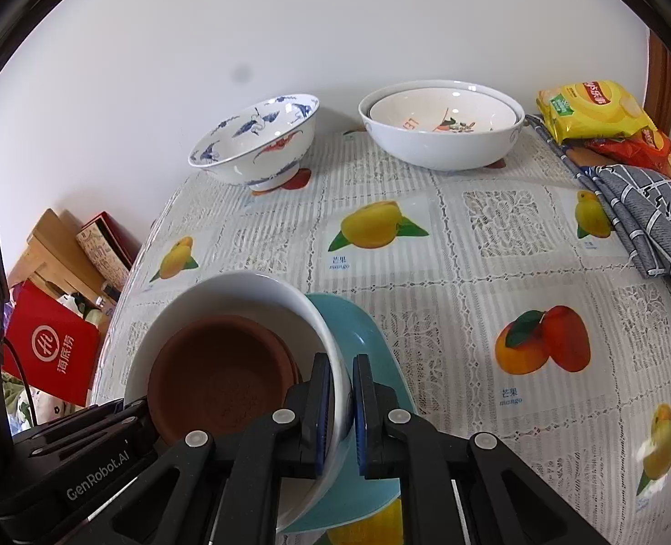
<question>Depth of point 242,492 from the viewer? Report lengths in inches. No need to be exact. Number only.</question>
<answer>2</answer>
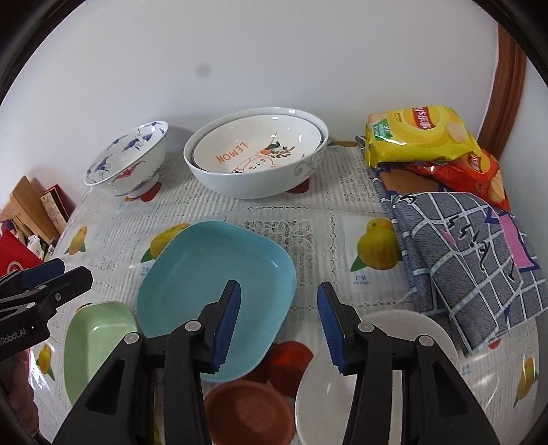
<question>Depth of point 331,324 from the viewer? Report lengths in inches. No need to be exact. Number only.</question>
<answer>3</answer>
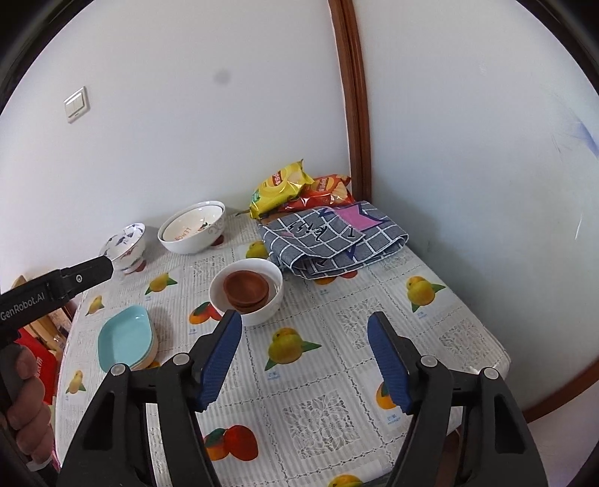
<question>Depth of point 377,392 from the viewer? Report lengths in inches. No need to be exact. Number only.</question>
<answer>10</answer>
